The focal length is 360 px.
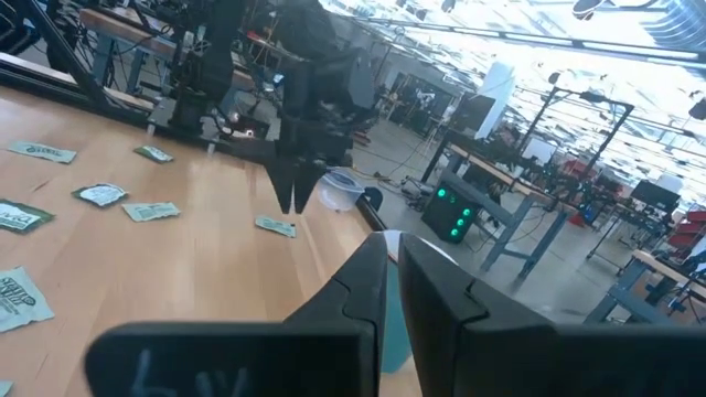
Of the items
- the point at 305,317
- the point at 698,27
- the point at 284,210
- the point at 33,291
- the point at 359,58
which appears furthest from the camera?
the point at 698,27

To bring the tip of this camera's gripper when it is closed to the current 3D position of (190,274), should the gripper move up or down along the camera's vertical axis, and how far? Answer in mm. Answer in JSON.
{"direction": "down", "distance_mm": 60}

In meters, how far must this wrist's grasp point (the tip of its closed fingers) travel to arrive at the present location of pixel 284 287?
0.332

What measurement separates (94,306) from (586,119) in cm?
439.2

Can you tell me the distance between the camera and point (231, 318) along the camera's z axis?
0.340m

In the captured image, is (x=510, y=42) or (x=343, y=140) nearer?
(x=343, y=140)

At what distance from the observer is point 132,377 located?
35 mm

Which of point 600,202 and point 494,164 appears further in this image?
point 600,202

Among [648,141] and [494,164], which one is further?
[648,141]

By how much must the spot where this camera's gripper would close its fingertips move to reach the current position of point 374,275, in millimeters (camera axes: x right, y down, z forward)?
(-5, -2, -31)

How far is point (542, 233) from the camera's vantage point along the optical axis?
354.4 centimetres

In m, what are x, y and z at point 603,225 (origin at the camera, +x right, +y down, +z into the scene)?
(3.109, 0.338, 4.351)

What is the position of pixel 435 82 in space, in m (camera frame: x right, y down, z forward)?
(1.187, -1.628, 5.023)

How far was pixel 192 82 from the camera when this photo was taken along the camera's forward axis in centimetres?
64.9

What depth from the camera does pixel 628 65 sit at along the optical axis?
4213mm

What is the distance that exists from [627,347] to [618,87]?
5.502 meters

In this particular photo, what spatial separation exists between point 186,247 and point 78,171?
188mm

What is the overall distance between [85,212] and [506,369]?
18.00 inches

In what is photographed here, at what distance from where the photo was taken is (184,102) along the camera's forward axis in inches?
26.64

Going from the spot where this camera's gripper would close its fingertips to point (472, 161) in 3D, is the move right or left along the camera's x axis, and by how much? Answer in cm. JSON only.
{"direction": "right", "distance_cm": 115.5}

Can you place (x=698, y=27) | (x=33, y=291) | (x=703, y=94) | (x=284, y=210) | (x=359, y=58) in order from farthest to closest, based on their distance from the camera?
(x=703, y=94)
(x=698, y=27)
(x=284, y=210)
(x=359, y=58)
(x=33, y=291)

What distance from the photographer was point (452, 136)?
12.210 feet

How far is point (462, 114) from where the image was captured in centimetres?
377.4

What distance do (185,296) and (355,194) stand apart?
0.422 m

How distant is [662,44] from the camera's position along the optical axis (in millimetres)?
3742

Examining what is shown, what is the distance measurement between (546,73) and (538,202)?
2311 mm

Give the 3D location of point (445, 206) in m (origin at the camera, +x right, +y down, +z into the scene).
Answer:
(0.939, 0.087, 3.567)
